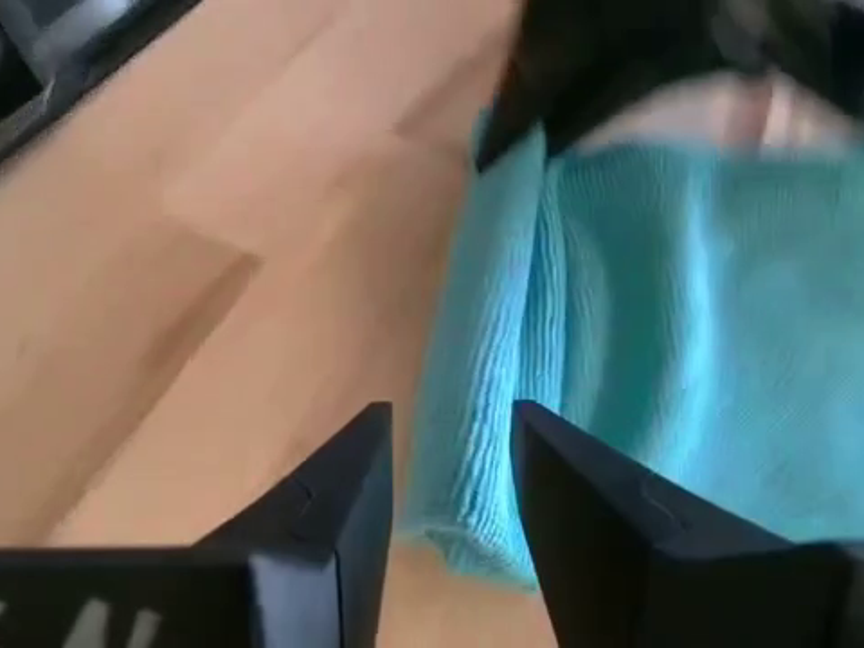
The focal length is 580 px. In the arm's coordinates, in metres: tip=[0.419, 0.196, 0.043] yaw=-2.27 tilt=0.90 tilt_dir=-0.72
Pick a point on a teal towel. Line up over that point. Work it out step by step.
Teal towel: at (706, 296)
Going straight down, the gripper lands at: (441, 466)
Error right in the image ≈ 0.083 m
Error up in the image ≈ 0.057 m
Image right, in the arm's axes = (cos(yaw), sin(yaw)) = (cos(-2.27), sin(-2.27)) = (-0.644, -0.765)
Image up, in the arm's axes = (-sin(yaw), cos(yaw)) = (0.765, -0.644)
Move = error right × image right + error up × image up = 0.083 × (-0.644, -0.765) + 0.057 × (0.765, -0.644) = (-0.010, -0.100) m
New position = tip + move = (0.419, 0.196) + (-0.010, -0.100) = (0.409, 0.096) m
Distance to move = √((-0.010)² + (-0.100)²) = 0.100 m
Lined up already (within 0.02 m)? 0.100 ≥ 0.02, so no
